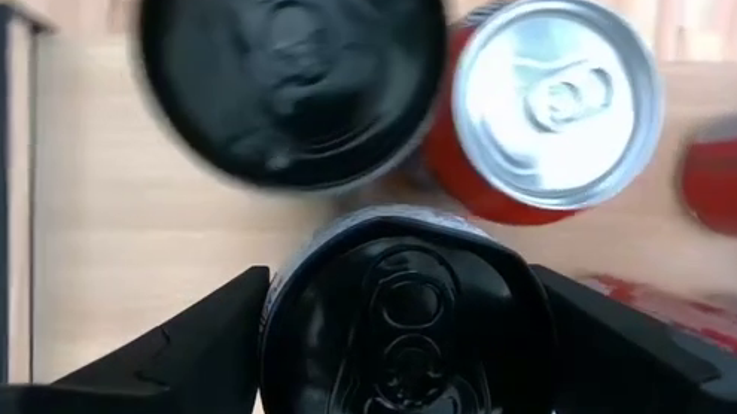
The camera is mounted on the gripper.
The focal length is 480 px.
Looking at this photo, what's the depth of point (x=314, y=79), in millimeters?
84 mm
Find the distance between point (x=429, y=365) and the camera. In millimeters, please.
83 mm
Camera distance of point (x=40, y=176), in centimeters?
22.3 cm
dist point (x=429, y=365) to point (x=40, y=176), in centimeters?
22.0 cm
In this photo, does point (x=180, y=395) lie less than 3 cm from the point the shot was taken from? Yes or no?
no
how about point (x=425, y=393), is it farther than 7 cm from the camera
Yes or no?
yes
